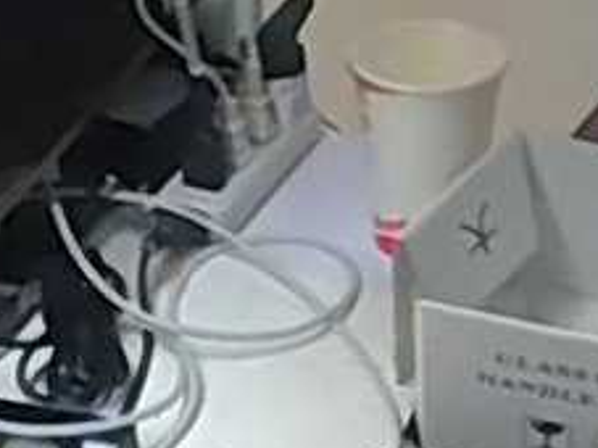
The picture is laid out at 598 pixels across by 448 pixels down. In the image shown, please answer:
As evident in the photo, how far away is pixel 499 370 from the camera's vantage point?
0.592 meters

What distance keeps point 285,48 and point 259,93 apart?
0.033 meters

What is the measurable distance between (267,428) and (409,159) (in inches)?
6.50

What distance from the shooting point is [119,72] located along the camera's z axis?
81.4 centimetres

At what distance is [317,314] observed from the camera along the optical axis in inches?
29.38

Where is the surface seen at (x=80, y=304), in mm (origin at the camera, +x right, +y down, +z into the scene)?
(-104, 39, 718)

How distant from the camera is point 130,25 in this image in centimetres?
80.6

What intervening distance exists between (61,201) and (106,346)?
108 millimetres

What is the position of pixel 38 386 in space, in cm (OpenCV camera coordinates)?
(-12.0, 7.6, 69.5)

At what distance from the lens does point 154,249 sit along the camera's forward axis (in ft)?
2.528

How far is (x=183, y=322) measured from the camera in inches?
28.90

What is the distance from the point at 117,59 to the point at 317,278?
0.160 metres

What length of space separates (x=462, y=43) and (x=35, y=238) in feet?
0.788

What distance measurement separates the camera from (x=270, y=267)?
78.5 cm

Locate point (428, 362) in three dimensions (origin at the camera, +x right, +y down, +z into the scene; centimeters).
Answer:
(5.4, 5.7, 60.6)

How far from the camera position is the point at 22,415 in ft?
2.137

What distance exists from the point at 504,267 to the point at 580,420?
8.9cm

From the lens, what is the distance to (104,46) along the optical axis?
81.0 centimetres
